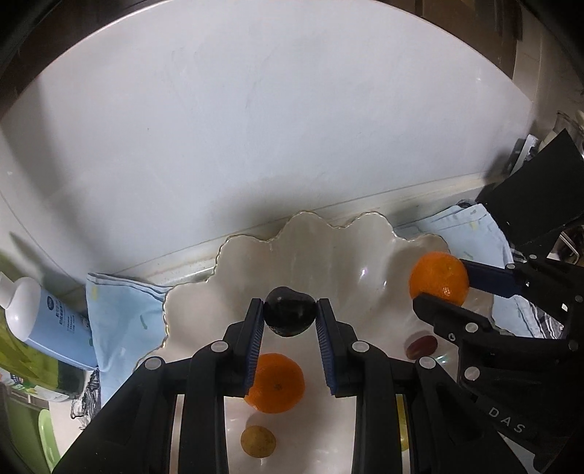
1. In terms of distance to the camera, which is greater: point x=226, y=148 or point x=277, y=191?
point x=277, y=191
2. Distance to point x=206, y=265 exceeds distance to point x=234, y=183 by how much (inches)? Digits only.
1.7
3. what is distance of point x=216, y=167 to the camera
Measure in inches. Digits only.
5.5
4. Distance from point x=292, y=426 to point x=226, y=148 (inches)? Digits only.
8.3
